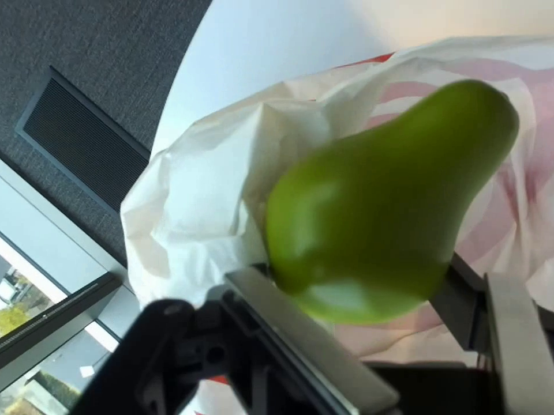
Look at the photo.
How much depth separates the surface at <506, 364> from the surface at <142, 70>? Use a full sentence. From the camera, the surface at <142, 70> is more distant than the surface at <506, 364> by 112.1 cm.
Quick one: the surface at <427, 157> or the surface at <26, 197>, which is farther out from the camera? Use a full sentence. Out of the surface at <26, 197> and the surface at <427, 157>, the one further from the camera is the surface at <26, 197>.
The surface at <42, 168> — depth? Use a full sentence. Measured from the camera, the surface at <42, 168> is 135.2 cm away.
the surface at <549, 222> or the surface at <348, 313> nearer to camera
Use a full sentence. Looking at the surface at <549, 222> and the surface at <348, 313>, what sits nearer the lens is the surface at <348, 313>.
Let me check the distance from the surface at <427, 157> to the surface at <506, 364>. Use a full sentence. The actual distance between the surface at <427, 157> and the surface at <506, 364> is close to 6.4 cm.
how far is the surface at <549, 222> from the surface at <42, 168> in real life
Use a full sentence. The distance from the surface at <42, 168> to the surface at <549, 222> is 140.3 cm.
